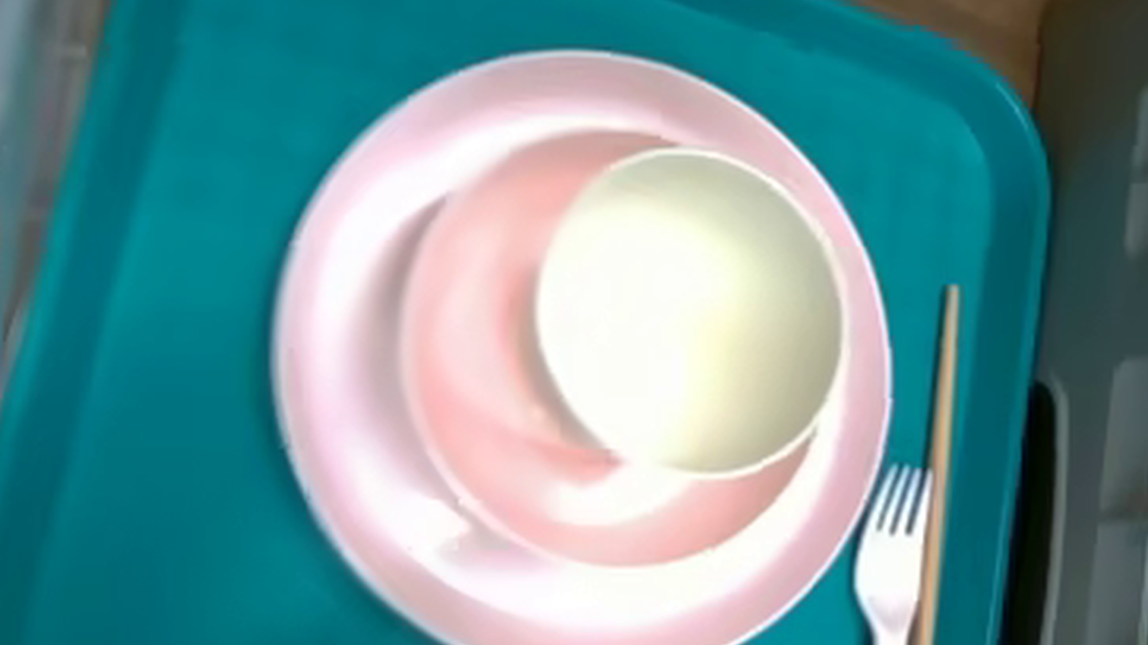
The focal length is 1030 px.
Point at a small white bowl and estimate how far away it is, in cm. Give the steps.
Position in the image: (687, 305)
Edges: (689, 150), (689, 469)
Size in pixels = 469 - 150 = 319 px
Actual size ~ 7.6 cm
Distance from the camera = focal length * actual size / size in pixels = 1030 * 7.6 / 319 = 24.5 cm
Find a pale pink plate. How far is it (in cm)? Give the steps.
Position in the image: (384, 444)
Edges: (276, 366), (890, 366)
Size in pixels = 890 - 276 = 614 px
Actual size ~ 18.7 cm
Distance from the camera = focal length * actual size / size in pixels = 1030 * 18.7 / 614 = 31.4 cm
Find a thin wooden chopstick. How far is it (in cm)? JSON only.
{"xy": [934, 539], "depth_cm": 35.8}
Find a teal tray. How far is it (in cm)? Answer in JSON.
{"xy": [115, 479], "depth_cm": 27.4}
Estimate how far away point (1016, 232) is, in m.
0.381
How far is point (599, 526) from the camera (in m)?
0.313
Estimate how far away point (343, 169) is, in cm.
28.2
